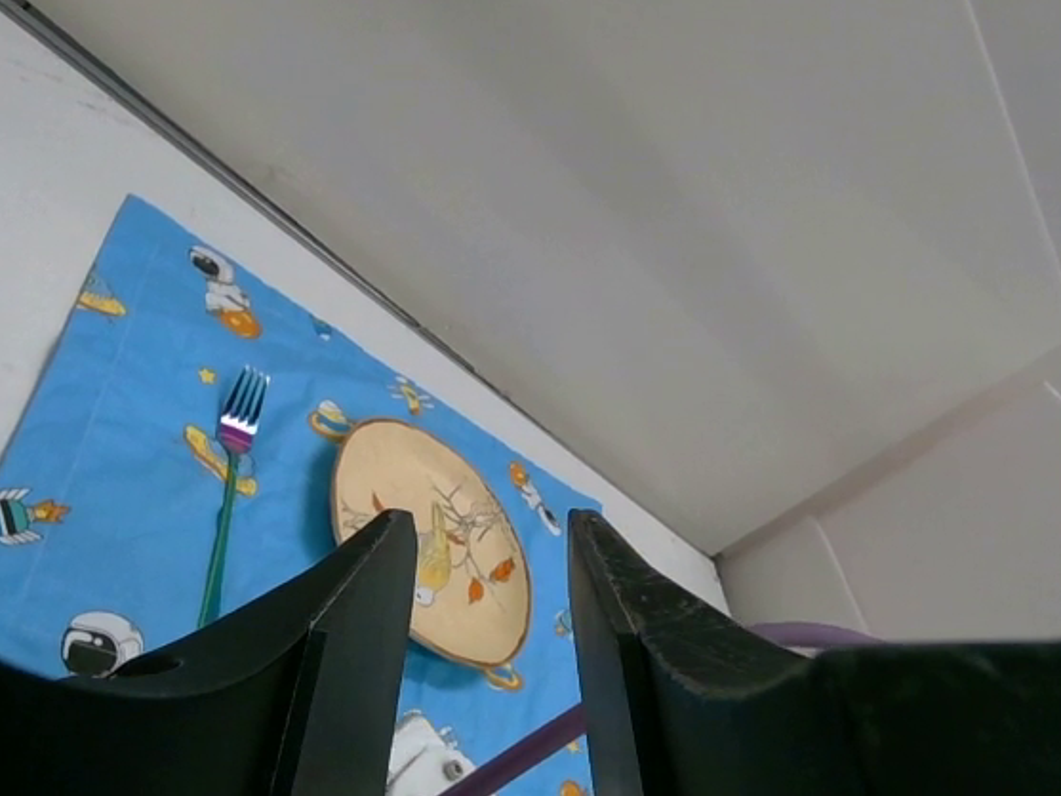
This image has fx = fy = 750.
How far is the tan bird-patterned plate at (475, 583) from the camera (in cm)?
54.5
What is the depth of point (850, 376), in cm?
91.0
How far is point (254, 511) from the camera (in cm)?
44.4
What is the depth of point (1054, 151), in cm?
74.0
